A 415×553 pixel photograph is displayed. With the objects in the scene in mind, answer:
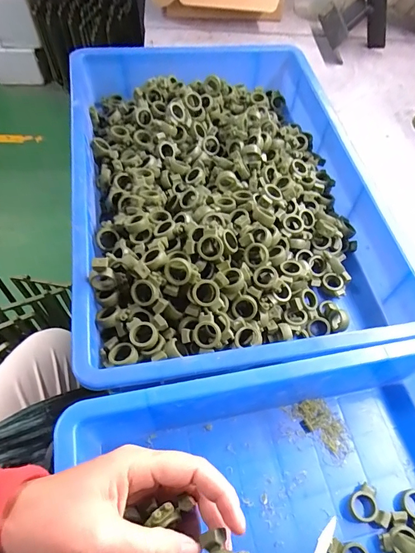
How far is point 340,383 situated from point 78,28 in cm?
179.6

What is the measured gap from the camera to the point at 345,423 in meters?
0.371

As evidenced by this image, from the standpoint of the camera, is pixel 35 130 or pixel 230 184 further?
pixel 35 130

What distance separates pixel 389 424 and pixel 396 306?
0.451 feet

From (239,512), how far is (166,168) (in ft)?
1.461

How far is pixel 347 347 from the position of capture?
0.349m

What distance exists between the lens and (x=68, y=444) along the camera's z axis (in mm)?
294

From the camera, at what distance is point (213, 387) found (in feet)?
1.049

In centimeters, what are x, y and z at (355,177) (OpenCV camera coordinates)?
(19.8, -12.8, 50.7)

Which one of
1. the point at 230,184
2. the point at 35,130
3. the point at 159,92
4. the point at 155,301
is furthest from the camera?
the point at 35,130

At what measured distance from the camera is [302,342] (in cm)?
35.1

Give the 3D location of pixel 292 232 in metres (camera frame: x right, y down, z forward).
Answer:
(0.103, -0.051, 0.457)

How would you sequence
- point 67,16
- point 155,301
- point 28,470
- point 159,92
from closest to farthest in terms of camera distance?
1. point 28,470
2. point 155,301
3. point 159,92
4. point 67,16

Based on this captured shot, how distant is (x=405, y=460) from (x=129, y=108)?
1.925 ft

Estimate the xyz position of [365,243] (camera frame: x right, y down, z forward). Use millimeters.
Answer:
(207, -41, 488)

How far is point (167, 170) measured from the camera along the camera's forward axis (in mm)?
532

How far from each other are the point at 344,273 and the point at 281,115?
35.0 cm

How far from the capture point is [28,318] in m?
0.911

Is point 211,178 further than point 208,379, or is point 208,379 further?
point 211,178

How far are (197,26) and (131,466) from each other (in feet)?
2.968

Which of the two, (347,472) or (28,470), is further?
(347,472)

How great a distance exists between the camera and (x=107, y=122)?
61.0cm

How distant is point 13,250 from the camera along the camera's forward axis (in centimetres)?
161.7
